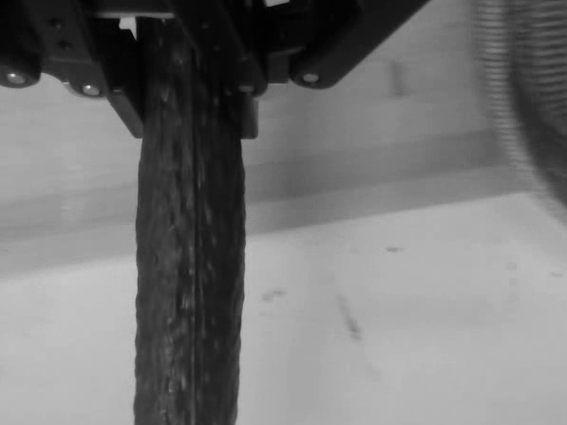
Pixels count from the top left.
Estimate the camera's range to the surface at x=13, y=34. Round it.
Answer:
13cm.
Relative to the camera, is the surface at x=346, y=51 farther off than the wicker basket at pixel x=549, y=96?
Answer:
No.
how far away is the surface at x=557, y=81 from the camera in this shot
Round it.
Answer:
32cm.
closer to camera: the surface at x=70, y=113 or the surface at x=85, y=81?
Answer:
The surface at x=85, y=81.
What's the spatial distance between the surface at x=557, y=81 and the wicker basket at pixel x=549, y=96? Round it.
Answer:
1cm.
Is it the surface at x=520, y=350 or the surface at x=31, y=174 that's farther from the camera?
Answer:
The surface at x=520, y=350.
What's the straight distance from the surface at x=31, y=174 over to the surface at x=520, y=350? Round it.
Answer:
33cm.
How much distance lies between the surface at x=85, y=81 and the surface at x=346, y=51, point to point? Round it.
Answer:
6cm.
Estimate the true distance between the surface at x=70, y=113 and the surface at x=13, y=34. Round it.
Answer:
18cm.
